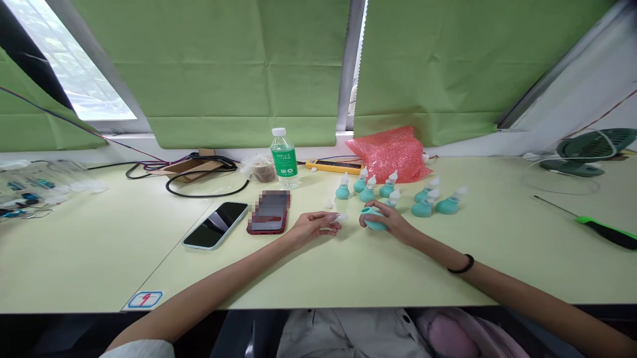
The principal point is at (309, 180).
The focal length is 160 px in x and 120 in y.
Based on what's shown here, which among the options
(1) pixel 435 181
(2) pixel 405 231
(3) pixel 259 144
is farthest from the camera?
(3) pixel 259 144

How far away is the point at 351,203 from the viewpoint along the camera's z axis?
429mm

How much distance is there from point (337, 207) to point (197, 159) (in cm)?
60.4

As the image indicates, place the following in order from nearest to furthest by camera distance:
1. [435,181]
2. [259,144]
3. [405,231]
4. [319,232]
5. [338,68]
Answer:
[405,231]
[319,232]
[435,181]
[338,68]
[259,144]

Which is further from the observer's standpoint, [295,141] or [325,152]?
[325,152]

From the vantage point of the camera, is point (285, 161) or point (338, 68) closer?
point (285, 161)

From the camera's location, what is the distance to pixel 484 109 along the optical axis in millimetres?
608

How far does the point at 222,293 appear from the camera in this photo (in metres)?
0.23

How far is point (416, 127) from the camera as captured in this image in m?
0.59

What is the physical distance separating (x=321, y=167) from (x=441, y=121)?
0.51 metres

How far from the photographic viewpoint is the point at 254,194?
17.77 inches

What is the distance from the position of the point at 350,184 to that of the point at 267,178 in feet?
0.88

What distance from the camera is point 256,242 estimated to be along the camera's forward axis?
1.028 ft

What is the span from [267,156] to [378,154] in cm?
35.1

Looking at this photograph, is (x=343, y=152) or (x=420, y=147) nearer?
(x=420, y=147)

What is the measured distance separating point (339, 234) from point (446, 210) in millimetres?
271

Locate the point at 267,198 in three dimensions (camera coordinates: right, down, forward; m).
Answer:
(-0.111, 0.065, 0.420)

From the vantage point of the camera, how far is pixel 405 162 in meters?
0.50

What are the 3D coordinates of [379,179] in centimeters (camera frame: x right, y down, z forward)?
(22.2, -0.4, 50.1)

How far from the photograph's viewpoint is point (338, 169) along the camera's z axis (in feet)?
1.80

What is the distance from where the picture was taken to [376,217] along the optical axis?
0.26m

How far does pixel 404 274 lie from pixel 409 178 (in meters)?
0.37

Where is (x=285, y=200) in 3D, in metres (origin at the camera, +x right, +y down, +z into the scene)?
(-0.063, 0.073, 0.418)
